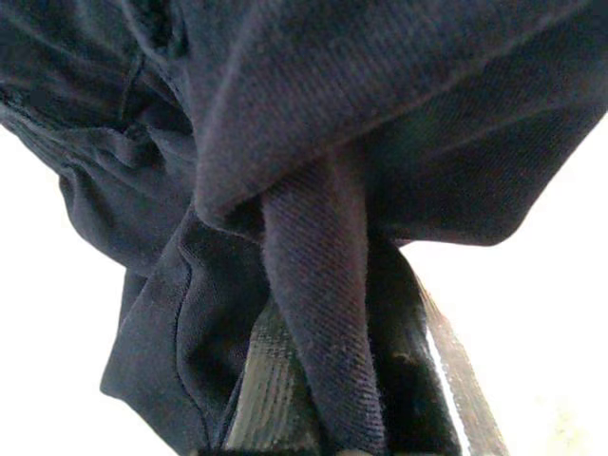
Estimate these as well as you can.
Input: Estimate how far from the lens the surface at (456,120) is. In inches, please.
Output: 2.4
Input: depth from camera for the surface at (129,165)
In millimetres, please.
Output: 140
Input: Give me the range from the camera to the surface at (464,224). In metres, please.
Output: 0.083
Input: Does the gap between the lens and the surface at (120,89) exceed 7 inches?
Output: no
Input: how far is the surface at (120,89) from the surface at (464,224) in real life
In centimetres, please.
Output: 11.4
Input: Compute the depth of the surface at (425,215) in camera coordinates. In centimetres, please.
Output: 8.1
